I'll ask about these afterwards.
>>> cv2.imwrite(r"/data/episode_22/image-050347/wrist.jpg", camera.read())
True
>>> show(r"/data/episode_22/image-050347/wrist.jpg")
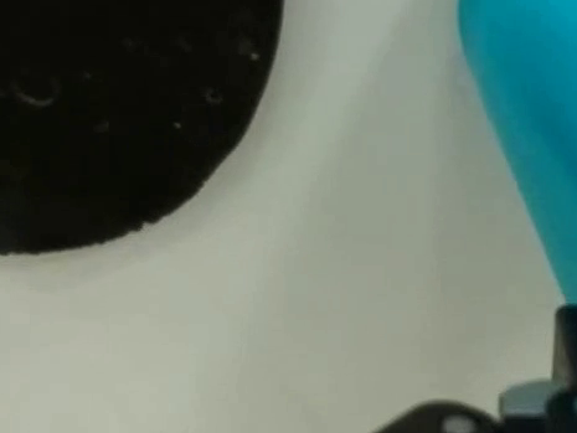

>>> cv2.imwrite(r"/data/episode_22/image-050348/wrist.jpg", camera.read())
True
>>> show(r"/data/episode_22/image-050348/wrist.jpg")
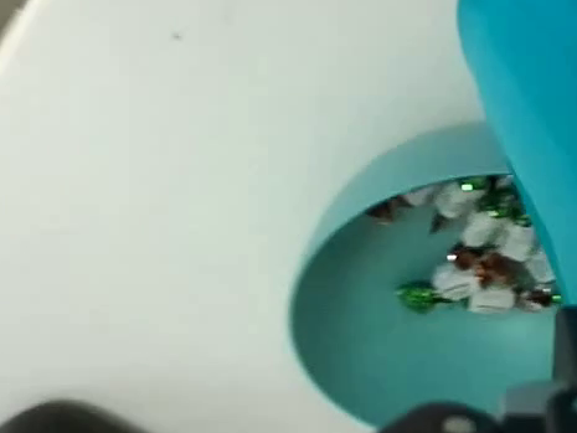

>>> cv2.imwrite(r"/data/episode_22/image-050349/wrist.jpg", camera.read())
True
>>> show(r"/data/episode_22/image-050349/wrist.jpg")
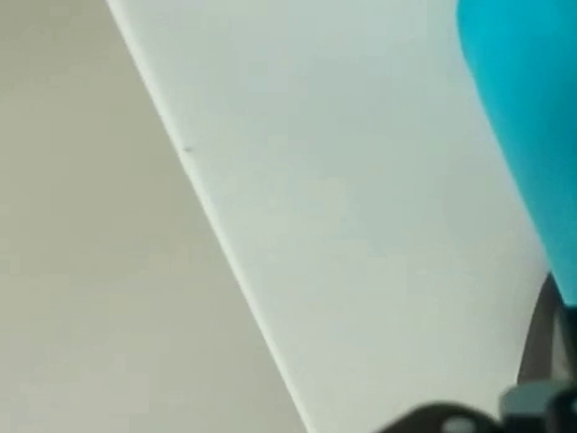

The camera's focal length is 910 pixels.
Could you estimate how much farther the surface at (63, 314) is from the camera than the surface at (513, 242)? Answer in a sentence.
Depth difference is 407 mm.

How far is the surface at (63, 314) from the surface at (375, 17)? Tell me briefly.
Somewhere around 528 mm.

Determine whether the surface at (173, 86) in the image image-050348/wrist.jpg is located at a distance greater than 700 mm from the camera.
Nope

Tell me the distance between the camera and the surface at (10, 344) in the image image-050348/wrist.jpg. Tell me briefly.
Approximately 491 mm.

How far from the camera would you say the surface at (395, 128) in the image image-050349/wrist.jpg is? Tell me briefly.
About 246 mm from the camera.

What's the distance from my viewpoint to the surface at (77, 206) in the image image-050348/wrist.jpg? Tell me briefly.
About 425 mm from the camera.

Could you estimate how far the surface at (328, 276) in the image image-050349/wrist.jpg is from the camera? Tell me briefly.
About 289 mm.

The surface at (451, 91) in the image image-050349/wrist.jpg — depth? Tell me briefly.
Maybe 239 mm.

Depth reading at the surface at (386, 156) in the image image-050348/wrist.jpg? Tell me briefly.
362 mm.

